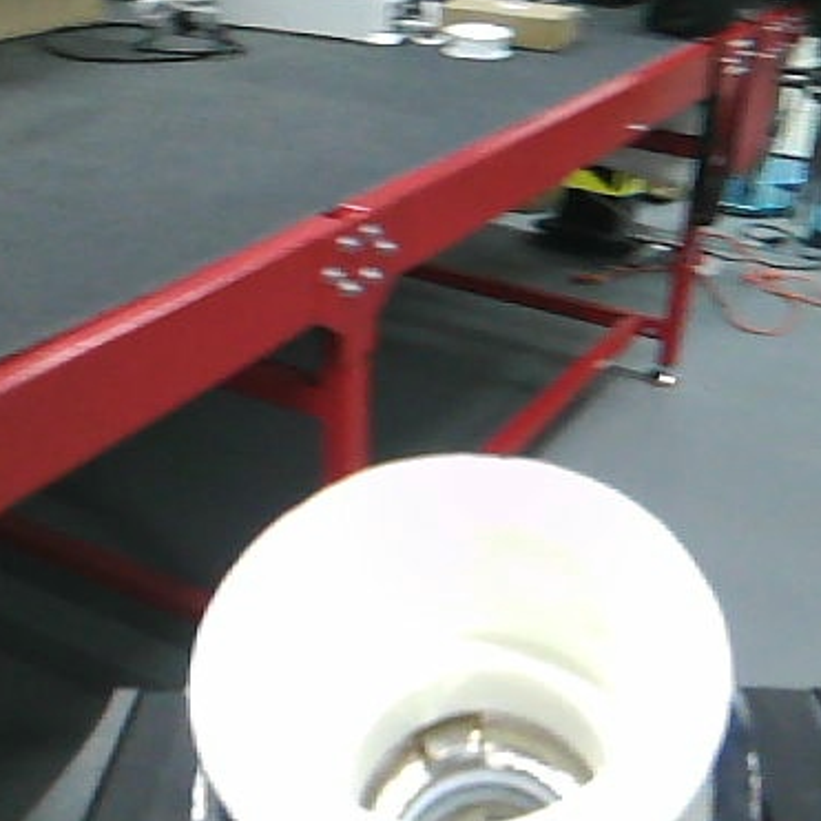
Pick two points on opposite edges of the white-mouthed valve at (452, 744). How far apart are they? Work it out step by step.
Actual size ≈ 5.2 cm
Opposite edges: (193, 744), (753, 744)
Size in pixels = 753 − 193 = 560 px
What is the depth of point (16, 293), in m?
0.94
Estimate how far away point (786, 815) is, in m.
0.10
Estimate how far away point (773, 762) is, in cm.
10.4
